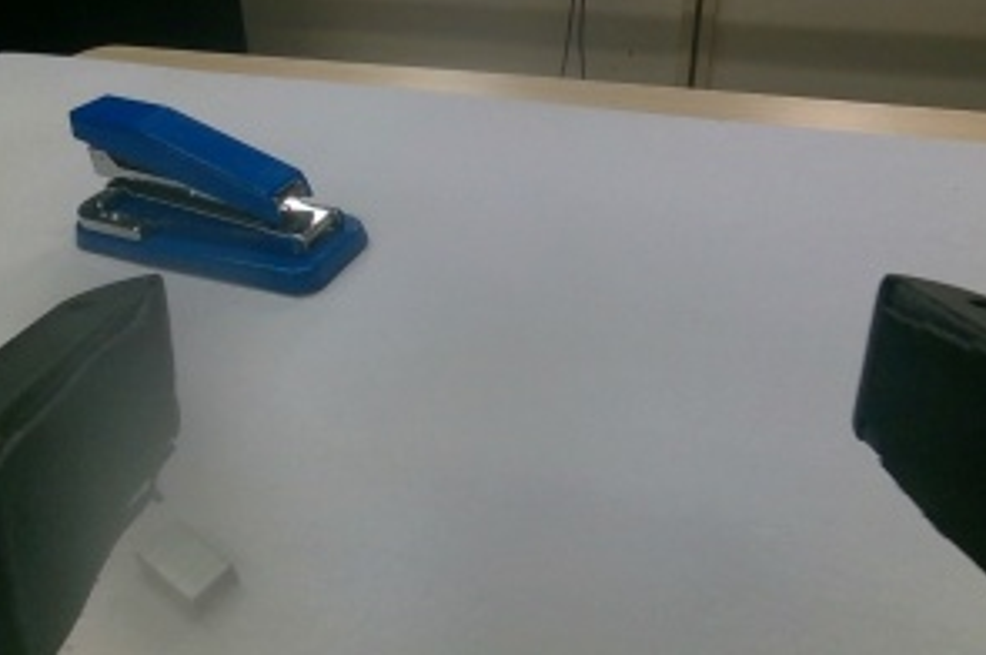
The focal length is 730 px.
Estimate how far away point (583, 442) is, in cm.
20.9
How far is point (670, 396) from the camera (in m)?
0.222
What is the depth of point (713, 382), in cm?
22.5
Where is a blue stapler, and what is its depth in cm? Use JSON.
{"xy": [205, 212], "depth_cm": 30.1}
